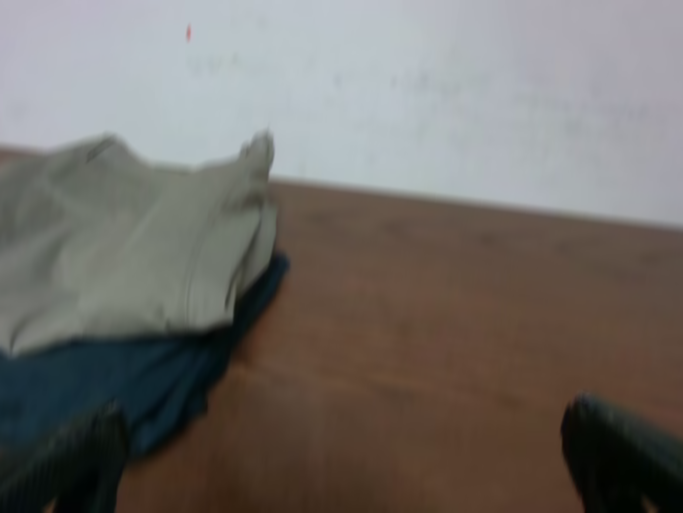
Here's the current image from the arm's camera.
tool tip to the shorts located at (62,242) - 30.7 centimeters
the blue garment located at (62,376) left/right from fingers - Left: 15.5 centimeters
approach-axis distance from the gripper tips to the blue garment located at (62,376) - 12.3 centimeters
